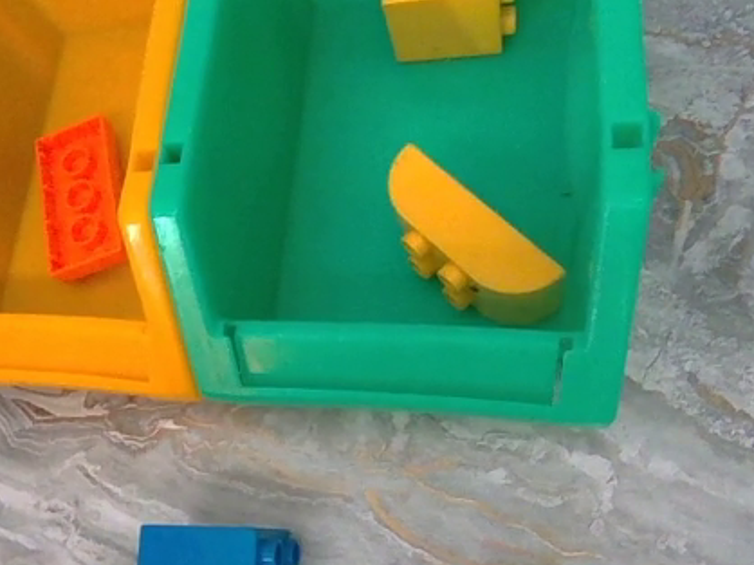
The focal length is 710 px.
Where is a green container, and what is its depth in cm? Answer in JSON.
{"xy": [305, 307], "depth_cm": 24.8}
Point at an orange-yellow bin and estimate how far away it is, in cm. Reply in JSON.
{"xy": [33, 22], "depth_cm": 29.8}
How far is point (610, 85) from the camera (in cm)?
15.9
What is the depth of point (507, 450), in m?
0.22
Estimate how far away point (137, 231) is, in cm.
18.9
